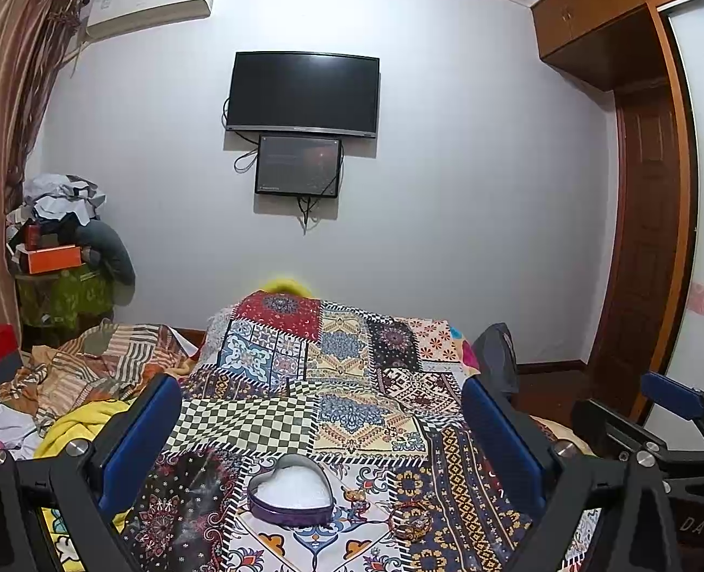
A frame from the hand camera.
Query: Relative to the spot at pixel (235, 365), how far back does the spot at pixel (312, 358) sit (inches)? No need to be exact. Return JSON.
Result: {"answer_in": 5}
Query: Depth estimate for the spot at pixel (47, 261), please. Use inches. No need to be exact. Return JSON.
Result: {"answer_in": 40}
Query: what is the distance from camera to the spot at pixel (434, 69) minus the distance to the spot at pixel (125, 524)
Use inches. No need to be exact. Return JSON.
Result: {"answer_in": 47}
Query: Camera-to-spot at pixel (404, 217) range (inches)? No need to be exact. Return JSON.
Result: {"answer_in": 65}
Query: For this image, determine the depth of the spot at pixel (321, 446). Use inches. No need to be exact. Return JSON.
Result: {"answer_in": 17}
